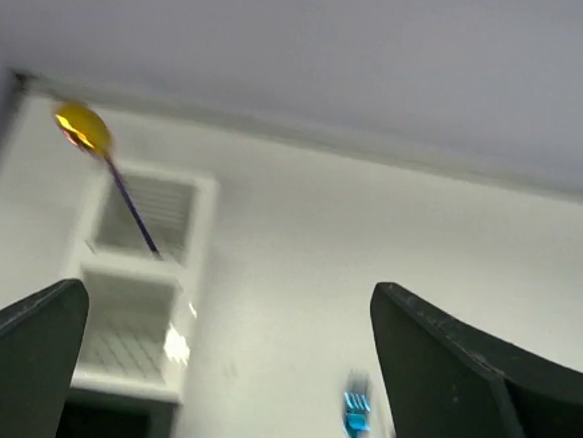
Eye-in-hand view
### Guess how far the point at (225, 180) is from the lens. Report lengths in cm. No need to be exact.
60 cm

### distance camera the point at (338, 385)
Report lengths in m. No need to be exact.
0.51 m

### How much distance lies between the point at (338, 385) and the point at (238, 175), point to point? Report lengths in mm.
257 mm

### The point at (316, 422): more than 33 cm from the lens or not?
Yes

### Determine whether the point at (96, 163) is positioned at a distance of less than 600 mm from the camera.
Yes

